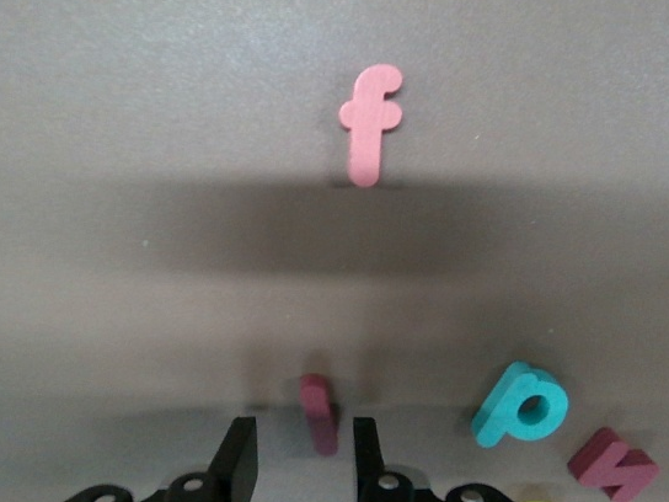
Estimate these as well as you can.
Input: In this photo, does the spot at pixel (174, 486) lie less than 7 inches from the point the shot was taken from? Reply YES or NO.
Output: YES.
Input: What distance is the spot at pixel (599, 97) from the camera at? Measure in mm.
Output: Maybe 140 millimeters.
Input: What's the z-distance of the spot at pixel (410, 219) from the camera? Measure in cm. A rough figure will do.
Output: Around 15 centimeters.
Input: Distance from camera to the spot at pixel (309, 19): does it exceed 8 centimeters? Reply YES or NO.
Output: YES.
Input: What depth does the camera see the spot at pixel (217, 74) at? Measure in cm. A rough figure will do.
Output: It's roughly 13 centimeters from the lens.
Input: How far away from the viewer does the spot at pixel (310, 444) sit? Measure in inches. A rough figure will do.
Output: Approximately 7 inches.
